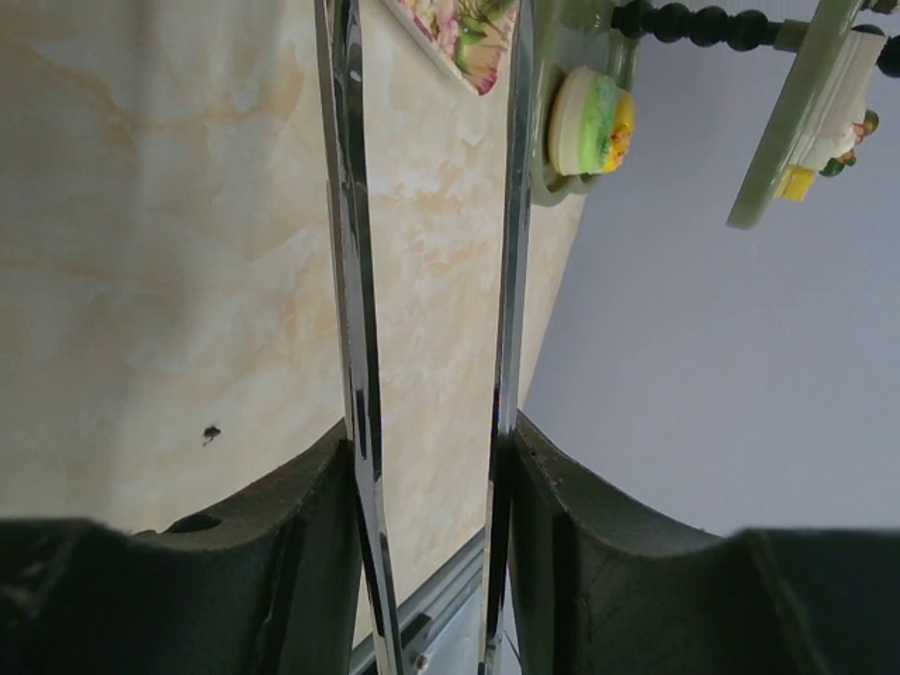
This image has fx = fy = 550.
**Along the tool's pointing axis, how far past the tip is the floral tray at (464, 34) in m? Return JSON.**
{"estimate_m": 0.170}

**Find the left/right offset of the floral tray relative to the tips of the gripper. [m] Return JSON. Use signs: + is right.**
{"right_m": 0.011}

